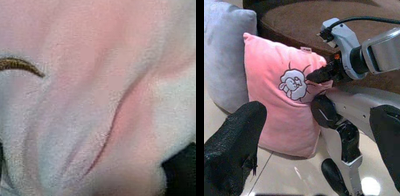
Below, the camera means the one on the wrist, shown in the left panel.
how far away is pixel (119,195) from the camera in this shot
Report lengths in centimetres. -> 7.0 centimetres.
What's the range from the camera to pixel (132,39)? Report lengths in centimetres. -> 7.6 centimetres.
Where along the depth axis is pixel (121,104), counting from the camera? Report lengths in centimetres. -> 7.3 centimetres.
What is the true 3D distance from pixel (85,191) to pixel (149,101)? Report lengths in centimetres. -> 2.2 centimetres.
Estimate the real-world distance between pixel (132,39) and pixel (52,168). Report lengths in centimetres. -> 3.1 centimetres.
